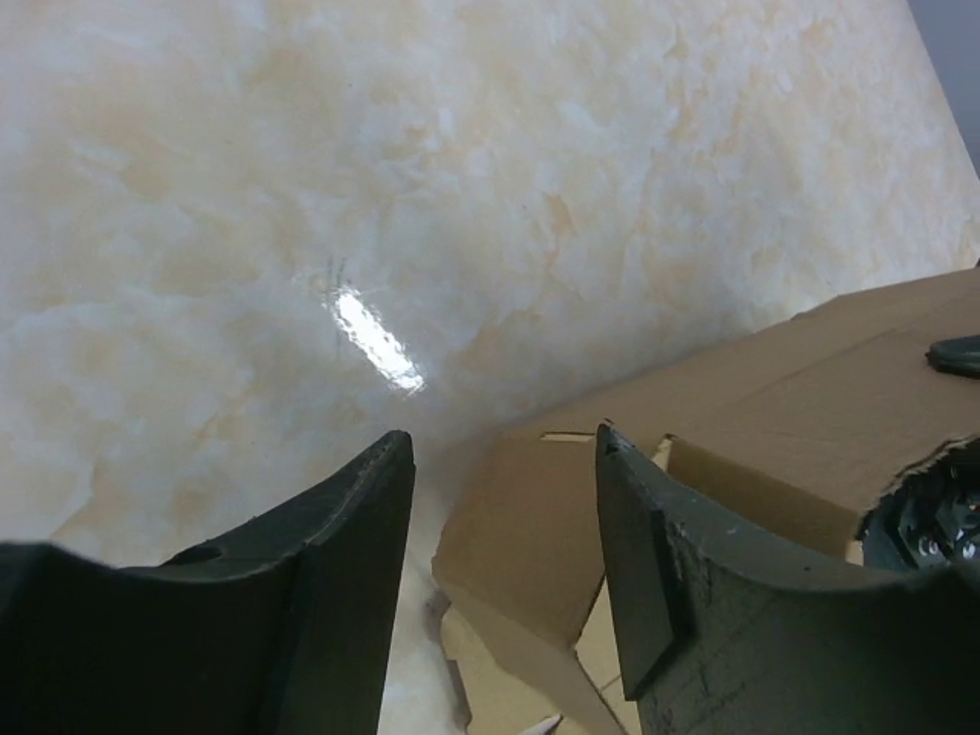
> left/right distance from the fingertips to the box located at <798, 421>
7.4 cm right.
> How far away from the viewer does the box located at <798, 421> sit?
Approximately 14.8 cm.
